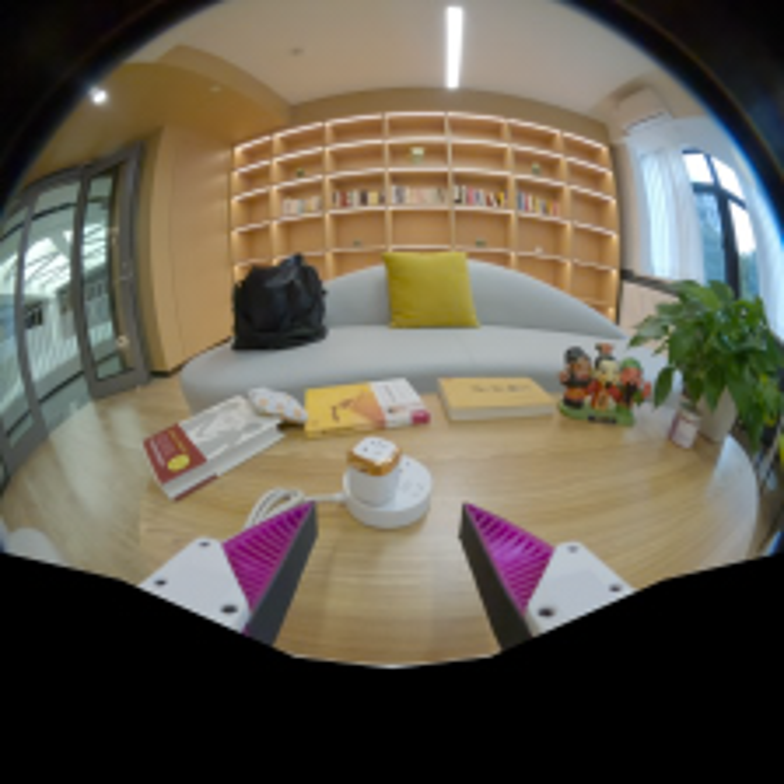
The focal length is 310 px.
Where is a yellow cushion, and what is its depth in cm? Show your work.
Position in the image: (425, 288)
Edge pixels: (388, 291), (465, 286)
Apparent span = sqrt((465 - 388)^2 + (291 - 286)^2) = 77 px
Actual span ≈ 34.5 cm
Distance from the camera = focal length * actual span / apparent span = 310 * 34.5 / 77 = 138.9 cm
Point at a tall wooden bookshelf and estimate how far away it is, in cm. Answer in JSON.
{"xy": [533, 201], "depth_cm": 225.1}
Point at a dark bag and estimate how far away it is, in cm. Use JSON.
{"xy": [281, 306], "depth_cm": 100.3}
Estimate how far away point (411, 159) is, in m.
2.188
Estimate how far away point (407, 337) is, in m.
1.179
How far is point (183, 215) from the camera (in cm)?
173.3
